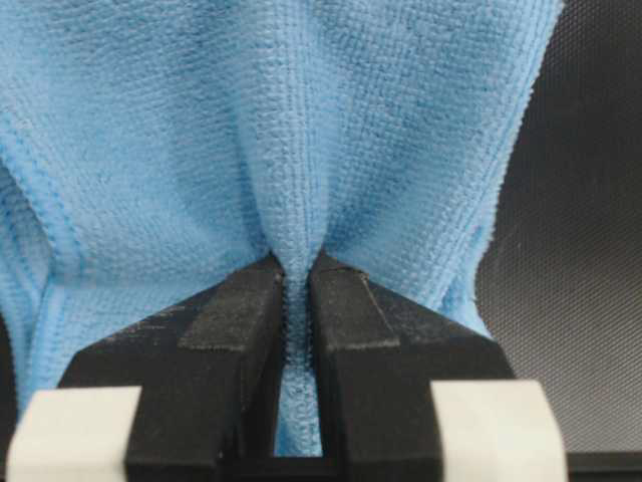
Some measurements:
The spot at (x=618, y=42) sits 0.155 meters from the camera.
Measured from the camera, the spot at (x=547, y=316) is 0.169 meters away.
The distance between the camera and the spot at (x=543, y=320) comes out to 0.169 meters.
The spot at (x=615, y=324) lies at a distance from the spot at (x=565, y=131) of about 0.054 meters.
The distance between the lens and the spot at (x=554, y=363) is 0.171 meters.
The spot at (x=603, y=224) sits 0.166 meters from the camera.
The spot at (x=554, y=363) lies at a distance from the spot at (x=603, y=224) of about 0.039 meters.
